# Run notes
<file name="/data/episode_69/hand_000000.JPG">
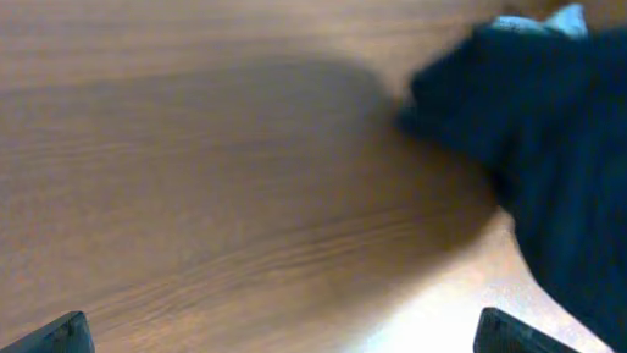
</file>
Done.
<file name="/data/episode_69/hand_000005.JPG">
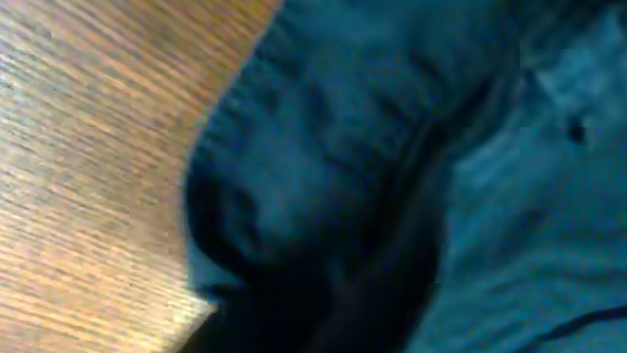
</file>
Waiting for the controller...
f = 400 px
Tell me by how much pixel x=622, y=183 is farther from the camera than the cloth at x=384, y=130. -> 0.8 inches
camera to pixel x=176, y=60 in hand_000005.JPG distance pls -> 3.0 inches
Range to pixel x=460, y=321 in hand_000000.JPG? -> 19.9 inches
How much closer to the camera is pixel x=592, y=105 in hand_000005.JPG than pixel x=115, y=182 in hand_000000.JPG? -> 12.2 inches
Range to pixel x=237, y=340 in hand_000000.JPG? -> 15.5 inches
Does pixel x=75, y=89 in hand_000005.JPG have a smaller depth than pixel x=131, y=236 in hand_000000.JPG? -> Yes
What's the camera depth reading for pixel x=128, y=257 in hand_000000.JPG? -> 15.1 inches
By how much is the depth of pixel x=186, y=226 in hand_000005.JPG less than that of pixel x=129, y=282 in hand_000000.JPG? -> 11.1 inches
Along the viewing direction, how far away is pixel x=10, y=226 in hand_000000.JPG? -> 13.9 inches
